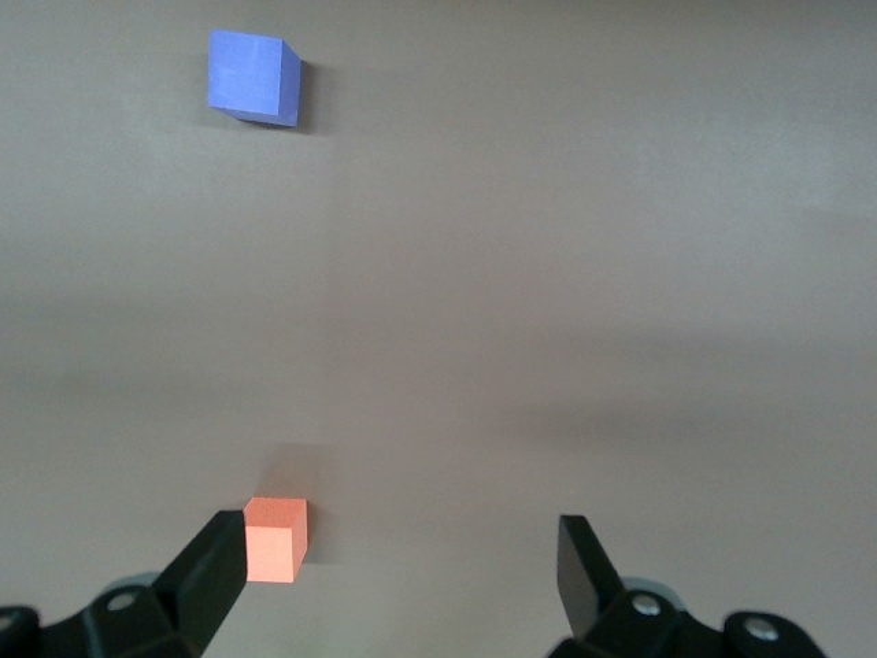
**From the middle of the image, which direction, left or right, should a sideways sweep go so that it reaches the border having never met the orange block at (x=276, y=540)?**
right

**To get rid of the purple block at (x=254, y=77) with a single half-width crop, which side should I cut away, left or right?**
left

